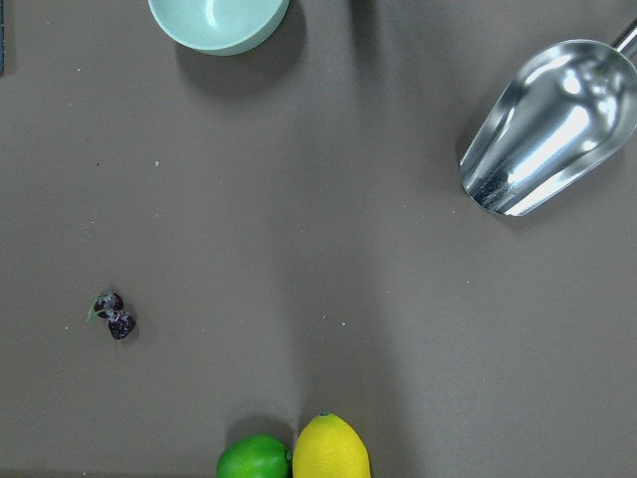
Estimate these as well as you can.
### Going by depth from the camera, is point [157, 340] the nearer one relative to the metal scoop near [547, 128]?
No

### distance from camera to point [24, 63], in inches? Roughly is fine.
Somewhere near 20 in.

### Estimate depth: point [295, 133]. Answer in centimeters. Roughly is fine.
It's 44 cm away.

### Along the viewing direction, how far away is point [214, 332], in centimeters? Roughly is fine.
Roughly 45 cm.

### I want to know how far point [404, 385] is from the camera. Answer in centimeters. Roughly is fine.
The camera is 42 cm from point [404, 385].

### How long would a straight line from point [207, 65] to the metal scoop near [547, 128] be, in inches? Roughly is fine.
I'd say 13 in.

